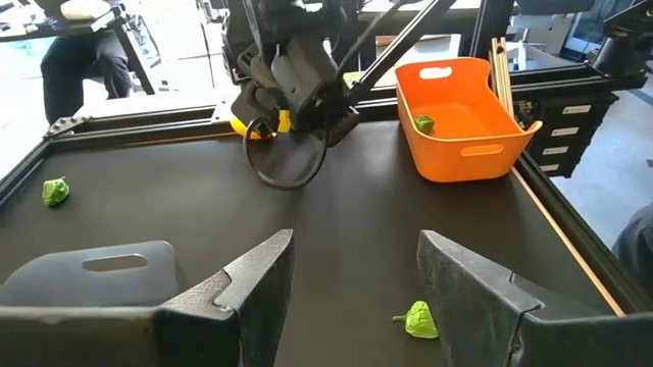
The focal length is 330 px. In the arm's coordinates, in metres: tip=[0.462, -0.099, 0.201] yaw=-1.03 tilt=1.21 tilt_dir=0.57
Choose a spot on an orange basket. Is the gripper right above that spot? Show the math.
Orange basket: pixel (474, 143)
Spot straight below the gripper: below the picture
Error right in the picture ~ 0.140 m
Error up in the picture ~ 0.237 m
Picture right, in the arm's axes = (cos(yaw), sin(yaw)) = (cos(-1.03), sin(-1.03)) = (0.515, -0.857)
Picture up, in the arm's axes = (-sin(yaw), cos(yaw)) = (0.857, 0.515)
Move = error right * picture right + error up * picture up = 0.140 * (0.515, -0.857) + 0.237 * (0.857, 0.515) = (0.275, 0.002) m
Goal = tip + move = (0.462, -0.099) + (0.275, 0.002) = (0.737, -0.097) m
Length of the move = sqrt(0.275**2 + 0.002**2) = 0.275 m
Lined up (within 0.02 m)? 0.275 >= 0.02, so no
